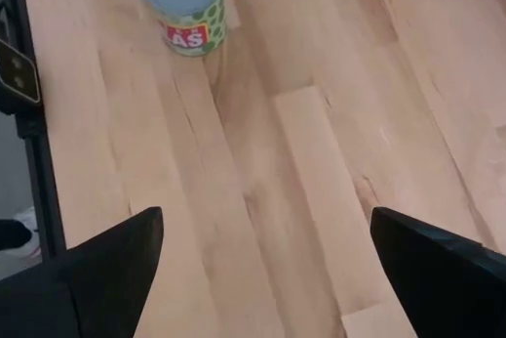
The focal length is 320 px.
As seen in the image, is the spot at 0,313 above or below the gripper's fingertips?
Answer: Below.
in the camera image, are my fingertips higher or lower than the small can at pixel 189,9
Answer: Lower.
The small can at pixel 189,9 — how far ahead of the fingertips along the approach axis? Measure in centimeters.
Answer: 17.4 centimeters.
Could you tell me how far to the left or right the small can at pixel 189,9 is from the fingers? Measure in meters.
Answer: 0.051 meters left.
